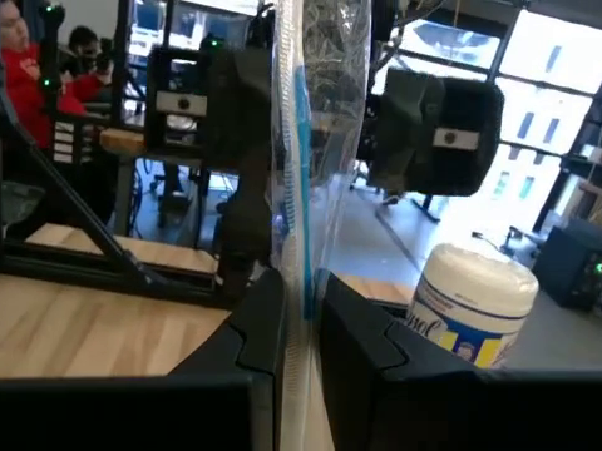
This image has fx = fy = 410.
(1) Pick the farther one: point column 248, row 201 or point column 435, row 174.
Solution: point column 248, row 201
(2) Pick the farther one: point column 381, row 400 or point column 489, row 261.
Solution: point column 489, row 261
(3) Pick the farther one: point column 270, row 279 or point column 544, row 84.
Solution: point column 544, row 84
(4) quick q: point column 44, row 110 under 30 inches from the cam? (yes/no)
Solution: no
